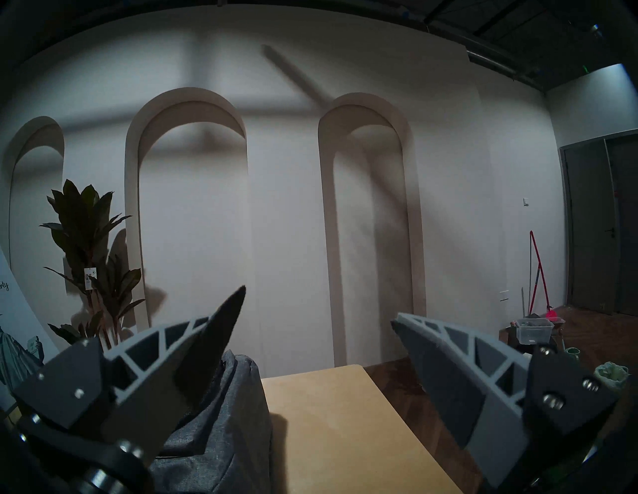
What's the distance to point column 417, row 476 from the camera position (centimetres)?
About 28.6 centimetres from the camera.
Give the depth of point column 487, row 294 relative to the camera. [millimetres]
About 2001 millimetres from the camera.
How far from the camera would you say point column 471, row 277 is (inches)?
77.1 inches, roughly.
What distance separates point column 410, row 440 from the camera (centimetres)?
Roughly 36.3 centimetres from the viewpoint.
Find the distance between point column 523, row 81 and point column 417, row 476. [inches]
Roughly 165.1 inches.
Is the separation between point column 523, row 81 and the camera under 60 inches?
Nope
